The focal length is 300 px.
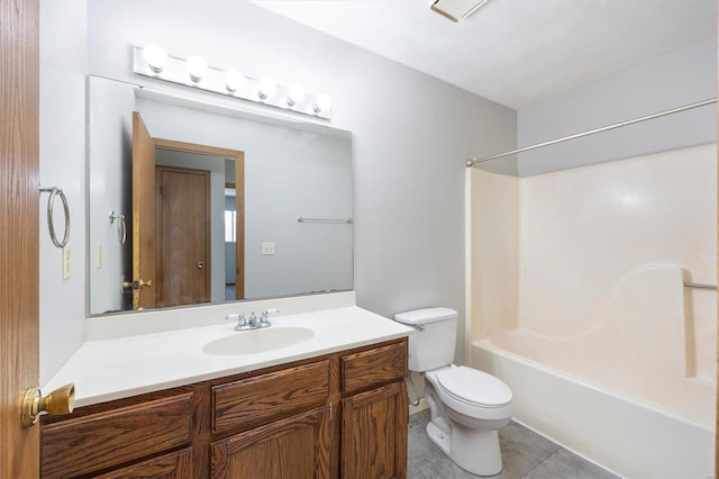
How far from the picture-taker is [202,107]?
1.44 m

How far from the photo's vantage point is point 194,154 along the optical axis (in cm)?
143

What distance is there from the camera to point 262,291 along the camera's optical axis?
1.57 m

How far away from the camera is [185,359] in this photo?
1.05 m

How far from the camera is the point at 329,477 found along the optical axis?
46.8 inches

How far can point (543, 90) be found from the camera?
8.09 ft

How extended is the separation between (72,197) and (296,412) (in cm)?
112

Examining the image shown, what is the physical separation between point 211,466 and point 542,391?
1.94 m

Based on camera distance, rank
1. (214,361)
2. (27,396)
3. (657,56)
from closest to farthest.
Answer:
(27,396) < (214,361) < (657,56)

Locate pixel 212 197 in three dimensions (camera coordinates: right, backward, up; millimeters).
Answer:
(-723, -1475, 208)

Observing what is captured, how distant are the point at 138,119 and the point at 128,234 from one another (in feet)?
1.66

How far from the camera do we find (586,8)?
5.21 ft

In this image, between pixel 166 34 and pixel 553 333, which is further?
pixel 553 333

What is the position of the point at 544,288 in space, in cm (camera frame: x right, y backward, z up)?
(159, -257, -42)

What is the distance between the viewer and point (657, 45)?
1.91 m

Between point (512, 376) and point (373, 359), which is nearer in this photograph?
point (373, 359)

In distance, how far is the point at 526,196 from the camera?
2719mm

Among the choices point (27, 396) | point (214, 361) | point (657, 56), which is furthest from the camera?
point (657, 56)

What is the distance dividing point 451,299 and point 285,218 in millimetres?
1406

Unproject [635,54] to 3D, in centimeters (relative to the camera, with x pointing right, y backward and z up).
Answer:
(185, -200, 124)

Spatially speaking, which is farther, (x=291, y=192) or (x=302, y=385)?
(x=291, y=192)

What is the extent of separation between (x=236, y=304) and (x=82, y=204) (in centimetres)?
73

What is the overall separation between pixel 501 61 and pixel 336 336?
2105mm
